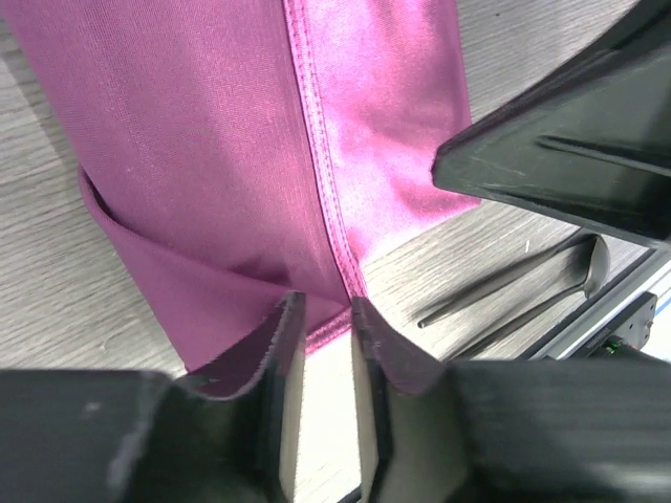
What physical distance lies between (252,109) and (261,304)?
7.3 cm

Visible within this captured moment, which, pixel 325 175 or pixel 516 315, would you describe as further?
pixel 516 315

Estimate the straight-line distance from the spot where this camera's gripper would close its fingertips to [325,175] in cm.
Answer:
5.4

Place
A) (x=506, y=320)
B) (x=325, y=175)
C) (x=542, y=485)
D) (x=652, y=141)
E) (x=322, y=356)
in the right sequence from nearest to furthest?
(x=542, y=485)
(x=652, y=141)
(x=325, y=175)
(x=322, y=356)
(x=506, y=320)

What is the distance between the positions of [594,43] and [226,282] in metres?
0.150

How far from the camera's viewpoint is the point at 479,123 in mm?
146

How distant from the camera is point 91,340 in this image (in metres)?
0.144

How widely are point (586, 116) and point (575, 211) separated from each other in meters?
0.031

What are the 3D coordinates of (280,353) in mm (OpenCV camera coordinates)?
(-12, 22, 92)

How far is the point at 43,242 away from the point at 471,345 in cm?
24.5

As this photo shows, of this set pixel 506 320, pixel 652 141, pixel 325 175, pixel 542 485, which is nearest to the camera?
pixel 542 485

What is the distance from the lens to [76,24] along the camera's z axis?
11.2cm

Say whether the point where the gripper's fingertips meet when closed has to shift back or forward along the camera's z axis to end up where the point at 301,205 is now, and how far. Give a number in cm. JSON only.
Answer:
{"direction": "forward", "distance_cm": 1.9}

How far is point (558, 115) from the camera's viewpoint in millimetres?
127

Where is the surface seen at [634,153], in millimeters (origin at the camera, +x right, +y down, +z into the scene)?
(94, -32, 128)

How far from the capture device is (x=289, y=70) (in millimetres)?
149

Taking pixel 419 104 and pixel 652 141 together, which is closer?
pixel 652 141

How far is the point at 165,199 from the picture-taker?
0.140 m

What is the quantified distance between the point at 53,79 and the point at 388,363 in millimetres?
119

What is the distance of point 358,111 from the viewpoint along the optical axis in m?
0.171

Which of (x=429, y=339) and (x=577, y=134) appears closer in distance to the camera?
(x=577, y=134)

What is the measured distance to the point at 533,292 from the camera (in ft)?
0.978

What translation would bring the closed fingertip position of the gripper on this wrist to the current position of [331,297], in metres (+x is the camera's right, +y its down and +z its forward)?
(0.001, 0.001, 0.034)

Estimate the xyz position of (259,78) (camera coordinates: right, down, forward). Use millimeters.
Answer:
(-27, -62, 145)

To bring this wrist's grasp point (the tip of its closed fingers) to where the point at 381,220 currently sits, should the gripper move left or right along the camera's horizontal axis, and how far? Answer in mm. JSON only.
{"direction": "right", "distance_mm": 24}

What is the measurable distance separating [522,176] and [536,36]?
12.4 cm

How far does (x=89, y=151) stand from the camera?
0.408 ft
